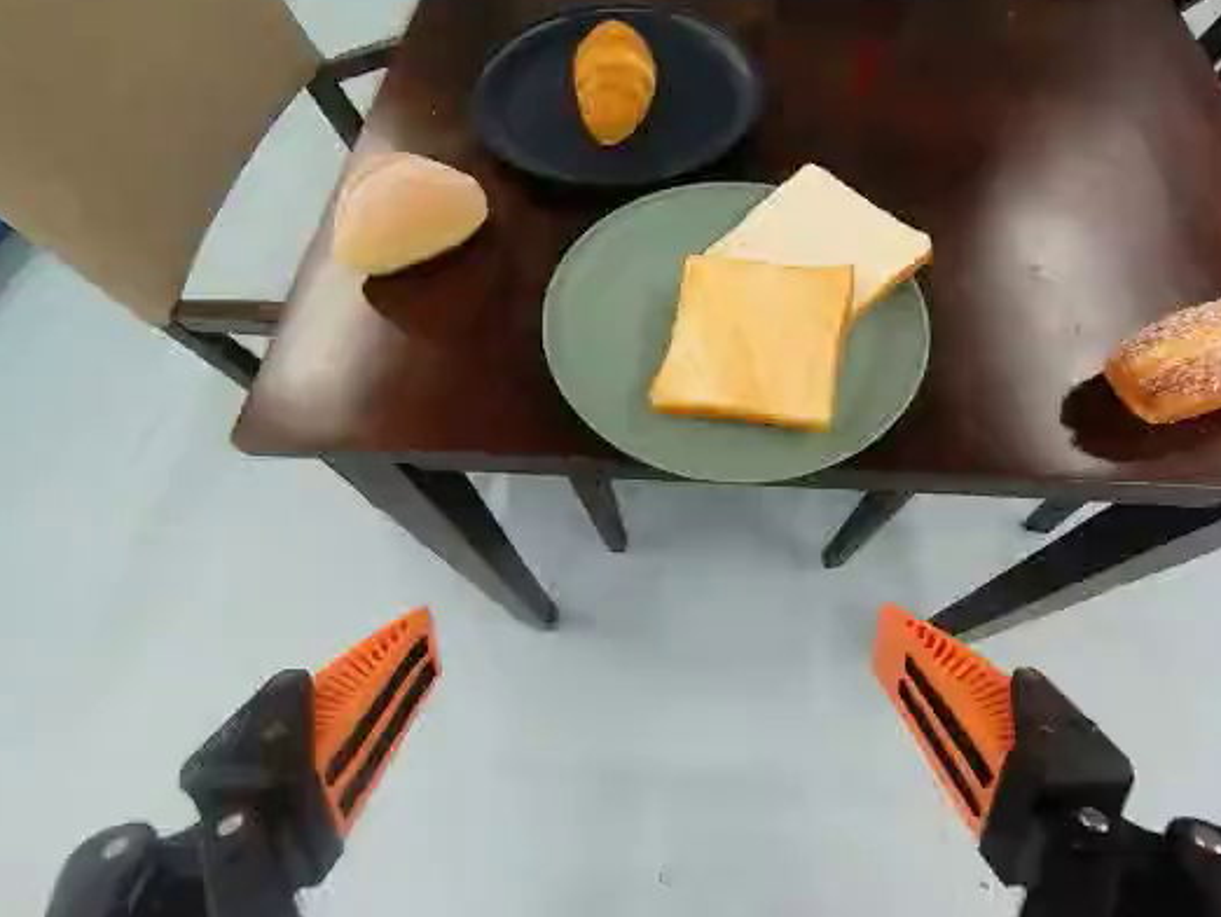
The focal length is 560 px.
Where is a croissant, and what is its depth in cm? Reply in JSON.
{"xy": [616, 73], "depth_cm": 44.8}
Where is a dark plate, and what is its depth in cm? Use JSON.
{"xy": [709, 92], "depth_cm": 49.2}
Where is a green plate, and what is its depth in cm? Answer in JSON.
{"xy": [611, 300], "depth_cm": 39.5}
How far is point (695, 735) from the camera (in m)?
0.97
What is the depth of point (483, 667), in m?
1.02
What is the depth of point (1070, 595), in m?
0.62
